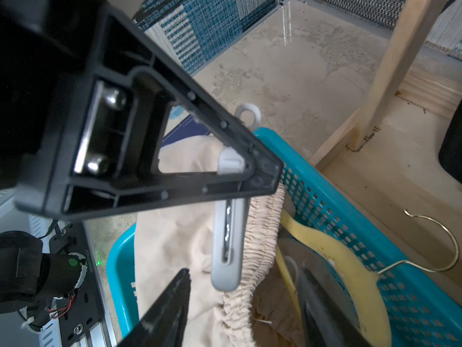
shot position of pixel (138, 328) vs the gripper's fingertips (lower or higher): lower
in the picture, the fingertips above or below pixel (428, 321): above
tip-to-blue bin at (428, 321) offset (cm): 16.3 to the right, 9.9 down, 3.8 forward
